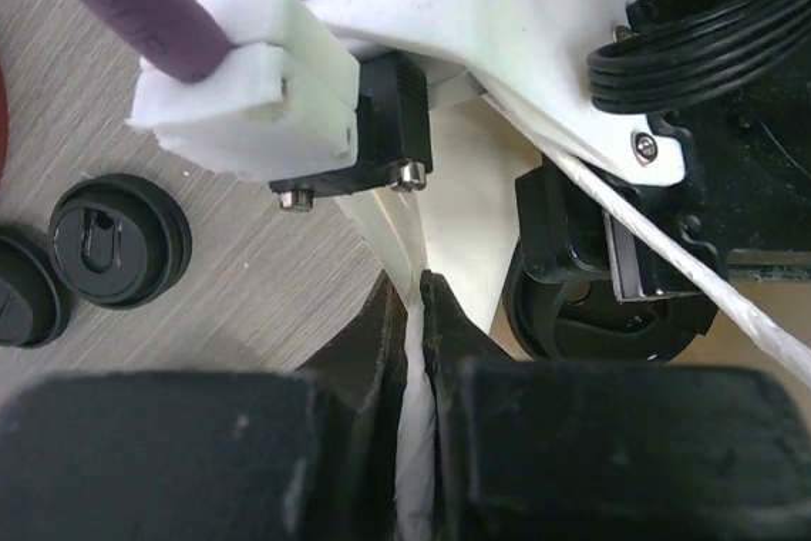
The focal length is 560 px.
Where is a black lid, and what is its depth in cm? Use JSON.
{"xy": [16, 308], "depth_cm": 36.6}
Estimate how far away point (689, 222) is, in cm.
9.6
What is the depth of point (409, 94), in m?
0.084
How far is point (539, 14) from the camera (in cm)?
9.0
